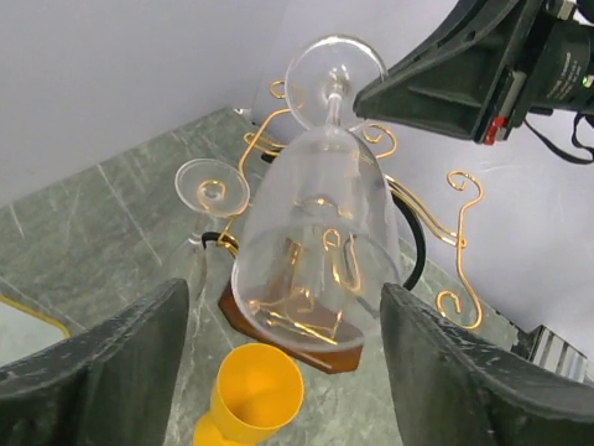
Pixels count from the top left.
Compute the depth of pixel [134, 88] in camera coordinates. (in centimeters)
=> 73.7
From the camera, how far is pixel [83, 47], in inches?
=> 24.0
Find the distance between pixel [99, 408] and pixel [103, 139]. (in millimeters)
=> 741
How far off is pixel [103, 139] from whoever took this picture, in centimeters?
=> 75.2
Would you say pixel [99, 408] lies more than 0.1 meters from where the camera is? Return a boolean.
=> False
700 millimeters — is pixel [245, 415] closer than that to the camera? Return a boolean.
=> True
